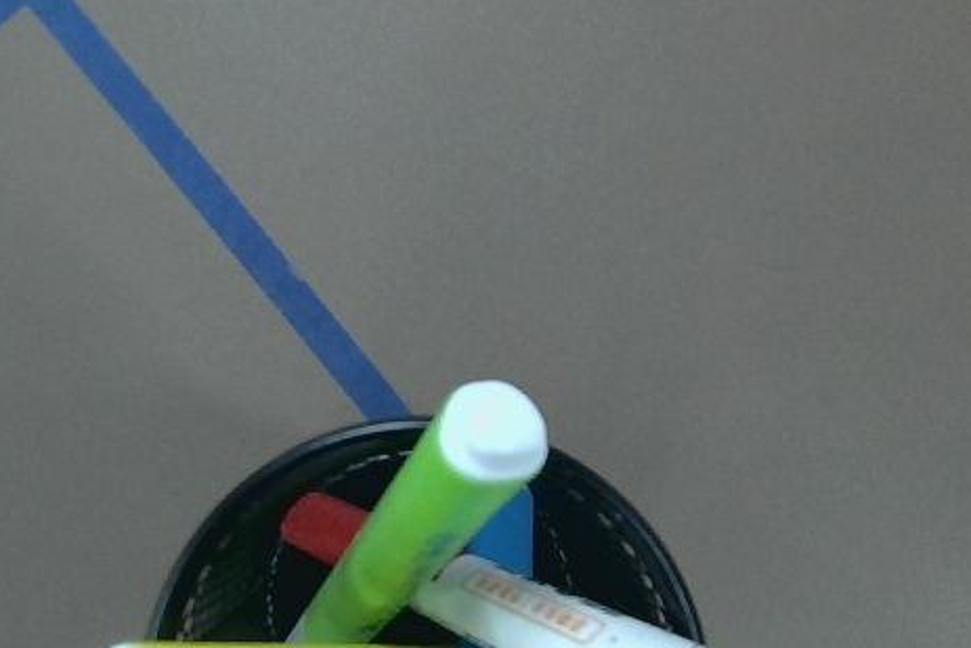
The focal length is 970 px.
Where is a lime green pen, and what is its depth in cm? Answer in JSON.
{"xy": [483, 447], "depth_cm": 13.3}
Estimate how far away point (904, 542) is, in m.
0.246
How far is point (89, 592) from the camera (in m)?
0.249
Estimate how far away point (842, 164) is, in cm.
24.7
